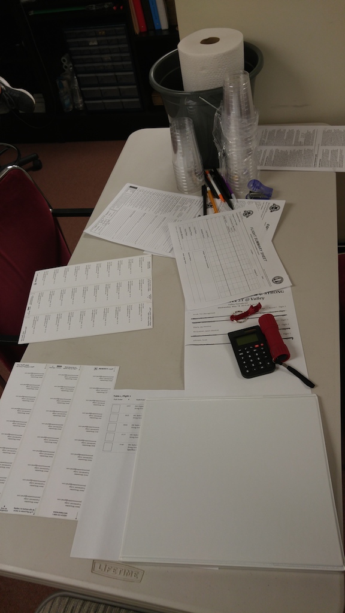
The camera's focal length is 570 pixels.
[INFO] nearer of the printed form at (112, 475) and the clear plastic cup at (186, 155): The printed form.
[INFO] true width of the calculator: 52 millimeters.
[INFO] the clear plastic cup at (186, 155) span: 152 millimeters.
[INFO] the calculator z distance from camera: 861 millimeters.
